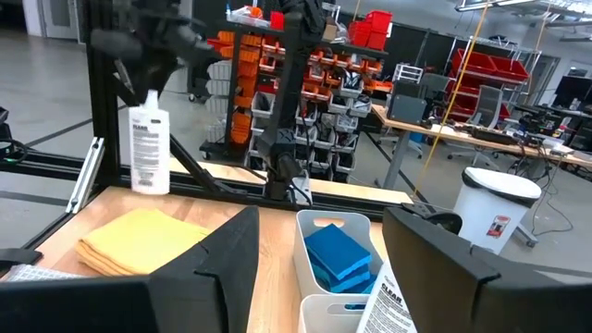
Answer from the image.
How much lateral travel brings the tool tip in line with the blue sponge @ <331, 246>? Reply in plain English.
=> The lateral offset of the blue sponge @ <331, 246> from the gripper fingertips is 4.4 centimetres to the right.
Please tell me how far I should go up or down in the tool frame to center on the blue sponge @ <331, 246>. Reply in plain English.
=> In gripper coordinates, the vertical correction needed to align with the blue sponge @ <331, 246> is 23.6 centimetres down.
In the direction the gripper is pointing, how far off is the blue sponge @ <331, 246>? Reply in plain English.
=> Only counting the approach direction, the blue sponge @ <331, 246> is forward of the fingertip plane by 31.7 centimetres.
